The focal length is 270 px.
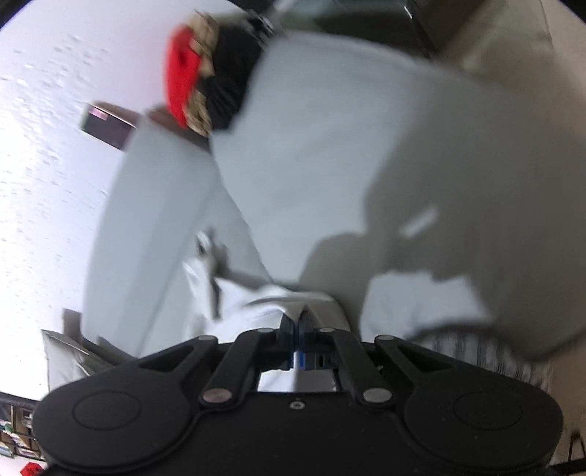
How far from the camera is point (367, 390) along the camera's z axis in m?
0.059

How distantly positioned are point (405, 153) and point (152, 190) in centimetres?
55.8

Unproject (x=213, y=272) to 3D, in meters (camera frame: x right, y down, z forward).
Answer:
(-0.134, 0.032, 0.408)

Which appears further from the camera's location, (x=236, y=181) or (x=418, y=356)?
(x=236, y=181)

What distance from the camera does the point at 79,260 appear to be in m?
0.679

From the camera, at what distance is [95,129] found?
476mm

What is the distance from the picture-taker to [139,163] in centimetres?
51.0

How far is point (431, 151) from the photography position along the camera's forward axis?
0.511 ft

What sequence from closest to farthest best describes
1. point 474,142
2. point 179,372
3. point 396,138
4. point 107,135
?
1. point 179,372
2. point 474,142
3. point 396,138
4. point 107,135

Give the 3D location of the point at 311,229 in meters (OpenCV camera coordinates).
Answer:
(0.010, -0.020, 0.239)

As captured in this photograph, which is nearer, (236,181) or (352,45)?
(352,45)

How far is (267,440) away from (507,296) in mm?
138

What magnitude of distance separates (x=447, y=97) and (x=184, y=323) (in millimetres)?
563

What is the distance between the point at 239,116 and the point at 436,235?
351 millimetres

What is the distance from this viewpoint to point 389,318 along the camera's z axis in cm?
17.0

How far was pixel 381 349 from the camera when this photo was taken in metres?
0.084

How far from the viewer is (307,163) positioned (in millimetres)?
241

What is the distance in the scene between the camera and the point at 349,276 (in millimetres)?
202

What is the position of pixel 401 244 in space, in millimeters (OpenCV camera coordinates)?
(64, -5, 166)

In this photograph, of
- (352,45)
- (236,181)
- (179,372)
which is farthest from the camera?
(236,181)

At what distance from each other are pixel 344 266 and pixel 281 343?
0.115 m

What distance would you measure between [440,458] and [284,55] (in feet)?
1.355

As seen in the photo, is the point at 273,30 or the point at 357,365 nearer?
the point at 357,365
